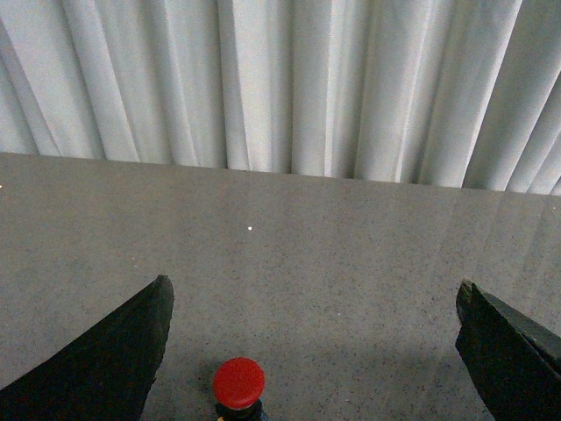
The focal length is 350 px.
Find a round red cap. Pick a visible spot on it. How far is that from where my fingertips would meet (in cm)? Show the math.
Where the fingertips would meet: at (310, 289), depth ≈ 10.2 cm
Round red cap: at (238, 385), depth ≈ 25.2 cm
Forward = object depth - fingertip depth = 25.2 - 10.2 = 15.0 cm
Right of the fingertips ≈ -3.9 cm
Down from the fingertips ≈ 10.1 cm
Total distance = √(forward² + right² + down²) = √(15.0² + (-3.9)² + 10.1²) = 18.5 cm
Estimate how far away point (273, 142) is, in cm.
72.3
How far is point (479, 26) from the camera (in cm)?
52.7
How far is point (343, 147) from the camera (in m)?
0.718
